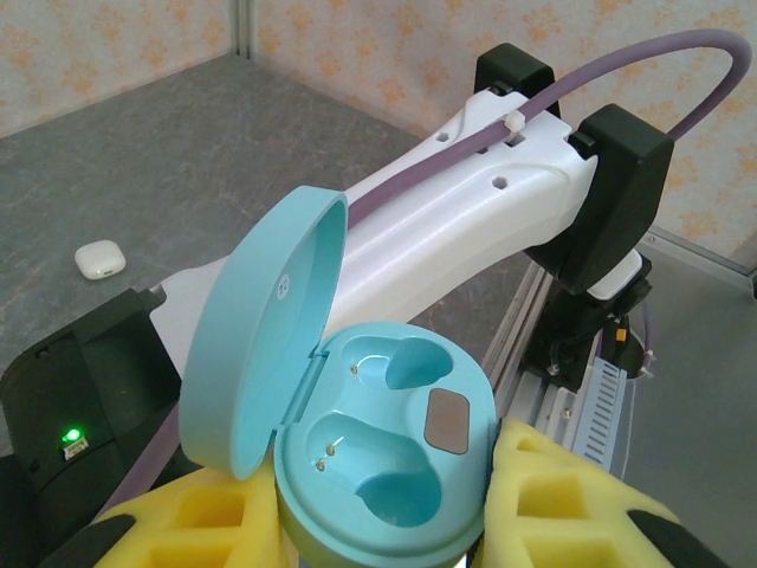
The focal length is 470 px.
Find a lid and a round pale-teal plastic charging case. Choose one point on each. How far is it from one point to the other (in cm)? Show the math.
Lid: at (290, 237), depth ≈ 7.1 cm
Round pale-teal plastic charging case: at (374, 491), depth ≈ 8.1 cm
Offset across the image ≈ 4.5 cm
Depth offset = 8.1 − 7.1 = 1.0 cm
Total distance = √(offset across the image² + depth offset²) = √(4.5² + 1.0²) = 4.6 cm
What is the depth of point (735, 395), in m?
0.559
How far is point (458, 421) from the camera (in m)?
0.088
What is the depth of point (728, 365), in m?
0.591
